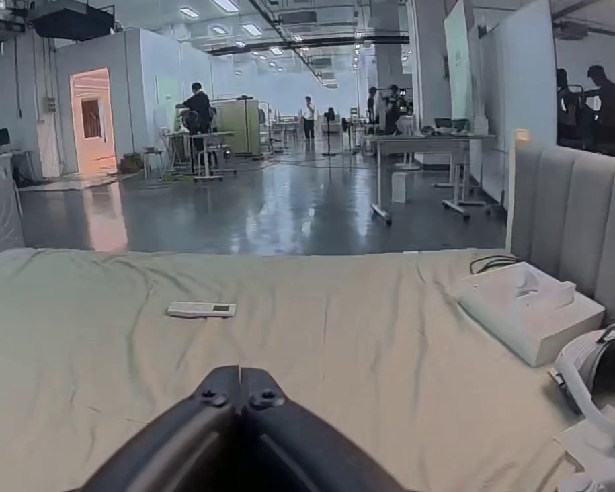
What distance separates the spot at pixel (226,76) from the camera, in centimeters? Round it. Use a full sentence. The estimated depth of the spot at pixel (226,76) from the camera is 684 cm.
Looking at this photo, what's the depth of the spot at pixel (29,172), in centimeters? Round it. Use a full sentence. The range from the camera to the spot at pixel (29,172) is 616 cm.
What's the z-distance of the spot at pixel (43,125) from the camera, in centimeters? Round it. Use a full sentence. Along the camera's viewing axis, the spot at pixel (43,125) is 622 cm out.
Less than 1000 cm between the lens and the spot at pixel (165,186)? yes
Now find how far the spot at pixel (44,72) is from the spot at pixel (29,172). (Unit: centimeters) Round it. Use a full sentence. A straight line from the spot at pixel (29,172) to the spot at pixel (44,72) would be 217 cm long.
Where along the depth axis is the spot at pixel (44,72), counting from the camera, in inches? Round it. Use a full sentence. The range from the camera to the spot at pixel (44,72) is 236 in.
